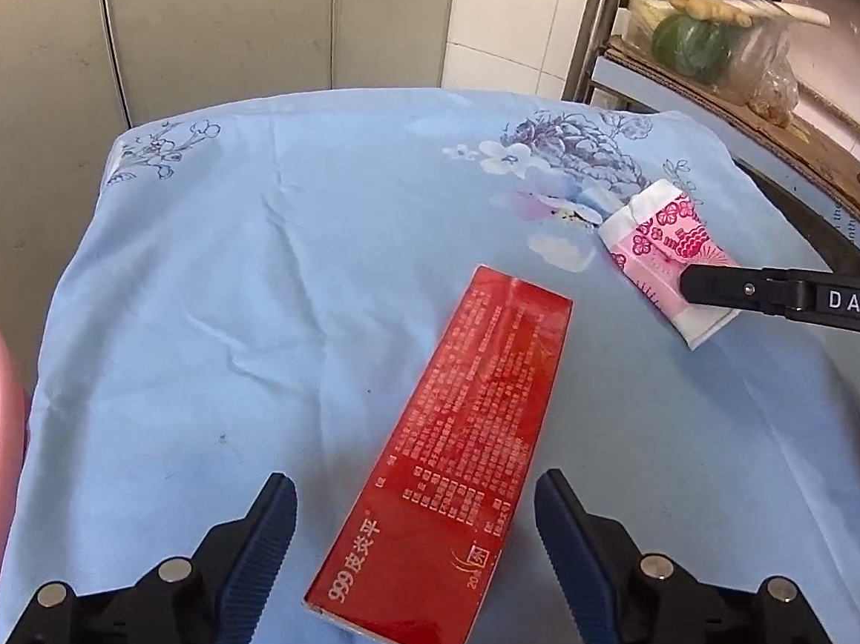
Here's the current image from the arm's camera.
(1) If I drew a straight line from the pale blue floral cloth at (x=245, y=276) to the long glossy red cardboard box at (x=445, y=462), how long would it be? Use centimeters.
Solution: 12.6 cm.
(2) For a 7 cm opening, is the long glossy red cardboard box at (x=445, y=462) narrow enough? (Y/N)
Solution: Y.
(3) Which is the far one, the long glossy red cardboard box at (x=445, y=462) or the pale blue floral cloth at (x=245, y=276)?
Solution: The pale blue floral cloth.
